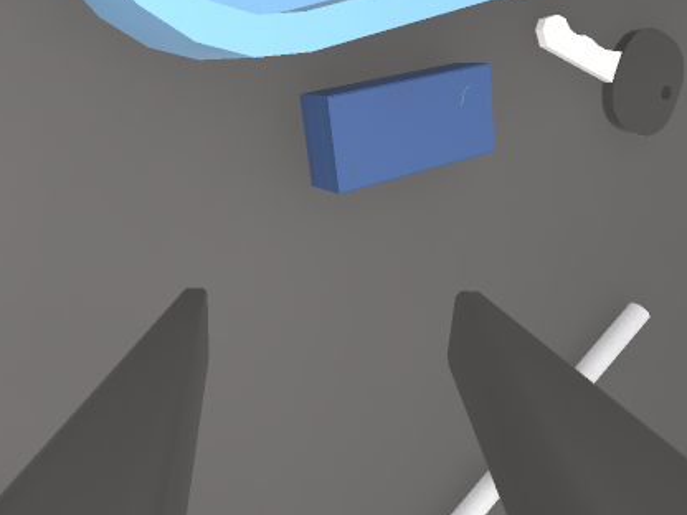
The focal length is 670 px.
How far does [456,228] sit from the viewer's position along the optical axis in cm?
16.0

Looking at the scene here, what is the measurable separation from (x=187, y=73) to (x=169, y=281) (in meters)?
0.039

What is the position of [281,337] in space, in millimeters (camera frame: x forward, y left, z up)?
(141, 13, -17)

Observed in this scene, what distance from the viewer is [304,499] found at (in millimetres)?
155

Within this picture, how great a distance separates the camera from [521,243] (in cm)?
17.2

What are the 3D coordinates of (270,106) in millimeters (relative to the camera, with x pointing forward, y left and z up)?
(127, 14, 29)

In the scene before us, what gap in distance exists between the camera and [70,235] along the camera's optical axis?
112 mm

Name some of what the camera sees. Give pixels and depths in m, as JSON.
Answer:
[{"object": "block", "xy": [397, 126], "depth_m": 0.129}, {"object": "key", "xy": [625, 73], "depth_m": 0.173}]

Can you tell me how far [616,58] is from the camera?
171mm

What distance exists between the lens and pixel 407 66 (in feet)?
0.463

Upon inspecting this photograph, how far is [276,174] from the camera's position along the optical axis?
0.430ft

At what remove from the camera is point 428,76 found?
13.1 cm
